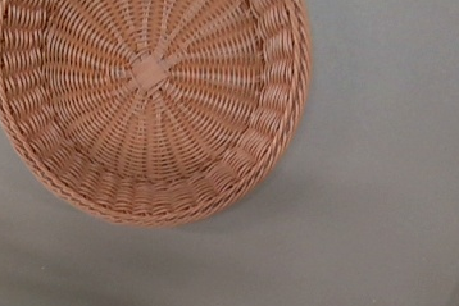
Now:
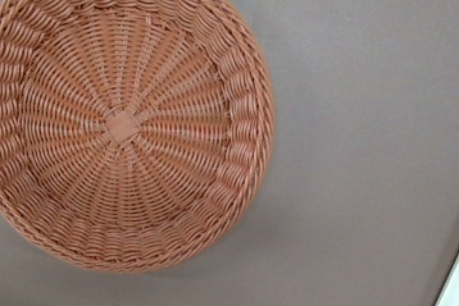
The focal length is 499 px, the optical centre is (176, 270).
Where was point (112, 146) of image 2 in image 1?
[139, 94]
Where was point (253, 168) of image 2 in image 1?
[288, 112]
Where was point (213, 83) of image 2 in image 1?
[245, 22]
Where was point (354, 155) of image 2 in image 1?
[399, 96]
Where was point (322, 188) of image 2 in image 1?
[364, 134]
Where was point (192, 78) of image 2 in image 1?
[223, 17]
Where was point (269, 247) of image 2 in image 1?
[306, 199]
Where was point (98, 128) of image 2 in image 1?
[124, 75]
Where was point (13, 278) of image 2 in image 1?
[43, 236]
